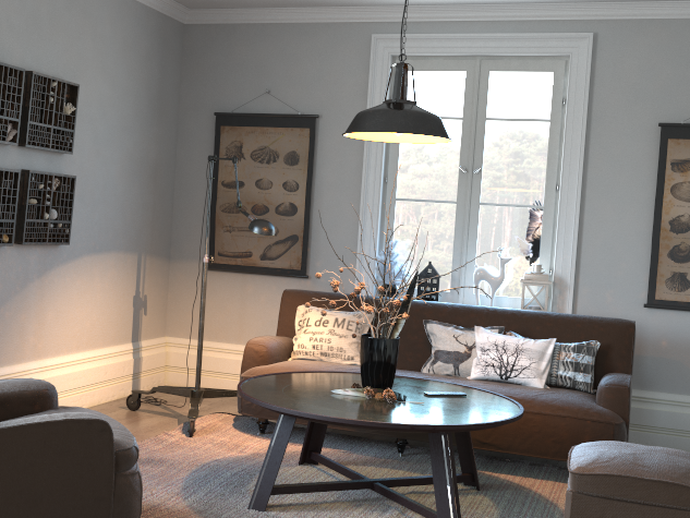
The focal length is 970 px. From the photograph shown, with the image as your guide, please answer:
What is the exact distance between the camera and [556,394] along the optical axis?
5.17m

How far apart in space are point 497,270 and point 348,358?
50.7 inches

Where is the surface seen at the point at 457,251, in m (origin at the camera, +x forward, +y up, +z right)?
(6.50, 0.05, 0.74)

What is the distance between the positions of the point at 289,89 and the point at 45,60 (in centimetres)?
191

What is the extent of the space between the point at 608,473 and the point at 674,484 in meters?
0.23

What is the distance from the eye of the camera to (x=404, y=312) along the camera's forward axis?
4.40 m

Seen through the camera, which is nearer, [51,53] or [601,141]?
[51,53]

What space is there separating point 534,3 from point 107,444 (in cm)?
422

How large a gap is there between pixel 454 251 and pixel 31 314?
9.06 ft

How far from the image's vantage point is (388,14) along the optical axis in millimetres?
6545

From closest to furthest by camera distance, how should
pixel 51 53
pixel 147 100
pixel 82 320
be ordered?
pixel 51 53, pixel 82 320, pixel 147 100

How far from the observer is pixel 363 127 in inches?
167

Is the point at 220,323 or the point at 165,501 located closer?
the point at 165,501

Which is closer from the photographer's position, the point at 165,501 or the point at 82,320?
the point at 165,501

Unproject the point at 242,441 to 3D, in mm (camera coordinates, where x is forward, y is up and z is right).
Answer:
(5352, -1014, -571)

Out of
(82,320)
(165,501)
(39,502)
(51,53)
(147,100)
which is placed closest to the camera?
(39,502)

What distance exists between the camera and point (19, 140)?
5203 mm

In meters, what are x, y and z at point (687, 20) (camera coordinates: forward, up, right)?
(6.04, 1.45, 2.08)

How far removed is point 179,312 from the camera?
7052 millimetres

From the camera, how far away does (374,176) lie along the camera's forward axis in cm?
660

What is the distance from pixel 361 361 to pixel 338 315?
57.7 inches

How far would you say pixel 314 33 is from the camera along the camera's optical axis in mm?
6726

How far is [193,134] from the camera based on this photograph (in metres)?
7.00
